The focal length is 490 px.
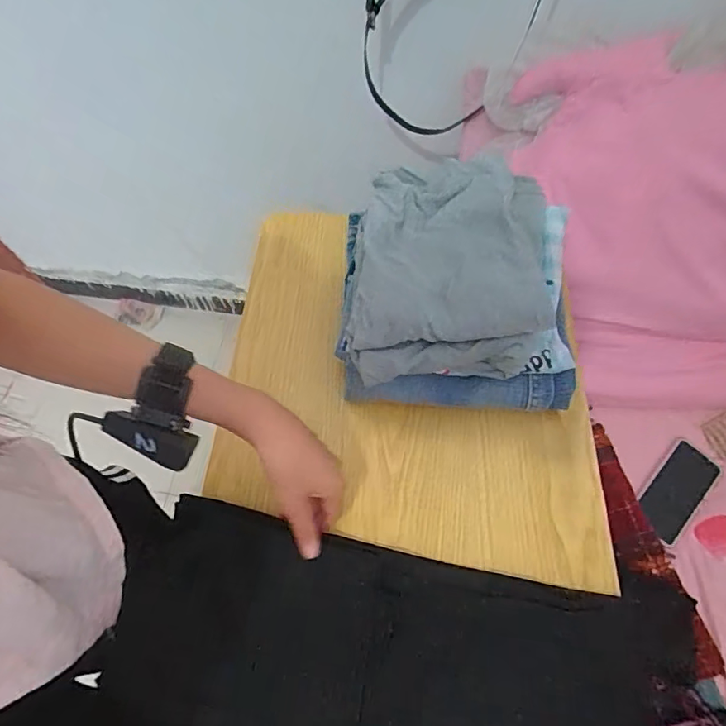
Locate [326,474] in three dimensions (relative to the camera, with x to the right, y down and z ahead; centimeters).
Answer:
(-3.0, 9.0, 40.0)

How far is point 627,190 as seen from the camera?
2.052 ft

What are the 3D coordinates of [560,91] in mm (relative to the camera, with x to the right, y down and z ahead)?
(260, -358, 650)

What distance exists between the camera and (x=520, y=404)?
1.645 feet

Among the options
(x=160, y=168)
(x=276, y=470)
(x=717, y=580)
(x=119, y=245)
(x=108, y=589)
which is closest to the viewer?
(x=276, y=470)

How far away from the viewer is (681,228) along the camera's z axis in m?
0.64

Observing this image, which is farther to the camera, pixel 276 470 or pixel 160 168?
pixel 160 168

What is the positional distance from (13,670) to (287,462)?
23.0cm

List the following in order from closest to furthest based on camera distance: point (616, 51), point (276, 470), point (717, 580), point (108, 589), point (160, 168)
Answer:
point (276, 470), point (108, 589), point (616, 51), point (717, 580), point (160, 168)

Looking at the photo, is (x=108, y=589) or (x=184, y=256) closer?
(x=108, y=589)

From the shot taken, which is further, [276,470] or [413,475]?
[413,475]

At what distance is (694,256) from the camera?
657mm

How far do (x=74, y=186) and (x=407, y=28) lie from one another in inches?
33.52

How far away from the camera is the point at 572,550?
45.4cm

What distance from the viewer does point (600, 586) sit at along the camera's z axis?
435 mm

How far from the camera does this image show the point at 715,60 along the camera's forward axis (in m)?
0.58

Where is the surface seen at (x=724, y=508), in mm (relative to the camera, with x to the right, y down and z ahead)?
(547, 221, 746)

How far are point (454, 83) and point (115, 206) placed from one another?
32.80 inches

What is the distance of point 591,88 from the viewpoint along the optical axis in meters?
0.61

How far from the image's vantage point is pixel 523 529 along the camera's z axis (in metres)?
0.46

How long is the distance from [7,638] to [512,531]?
40.3 cm

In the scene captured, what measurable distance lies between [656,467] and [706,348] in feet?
0.66

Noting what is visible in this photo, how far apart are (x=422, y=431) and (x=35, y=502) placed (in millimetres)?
349
